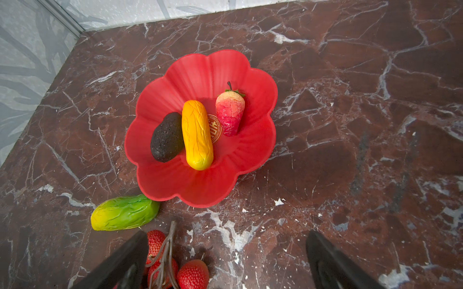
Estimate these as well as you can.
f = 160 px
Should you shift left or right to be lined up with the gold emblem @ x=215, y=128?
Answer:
Confirmed: left.
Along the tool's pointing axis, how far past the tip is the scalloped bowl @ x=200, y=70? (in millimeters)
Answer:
The scalloped bowl @ x=200, y=70 is 272 millimeters ahead.
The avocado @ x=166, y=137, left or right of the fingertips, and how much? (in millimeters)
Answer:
Roughly 88 millimeters left for the avocado @ x=166, y=137.
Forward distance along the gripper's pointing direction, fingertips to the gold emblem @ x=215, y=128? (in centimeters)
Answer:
21.6 centimeters from the fingertips.
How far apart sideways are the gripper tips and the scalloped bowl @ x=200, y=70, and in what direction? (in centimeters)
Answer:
It comes to 4.3 centimeters left.
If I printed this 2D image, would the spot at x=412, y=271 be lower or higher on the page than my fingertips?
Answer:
The spot at x=412, y=271 is lower in the 2D image.
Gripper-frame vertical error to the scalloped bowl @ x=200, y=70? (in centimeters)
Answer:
Move 6.7 centimeters up.
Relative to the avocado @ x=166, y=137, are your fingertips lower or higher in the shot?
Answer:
In the shot, the fingertips appear lower than the avocado @ x=166, y=137.
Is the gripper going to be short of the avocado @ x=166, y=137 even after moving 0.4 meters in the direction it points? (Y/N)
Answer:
N
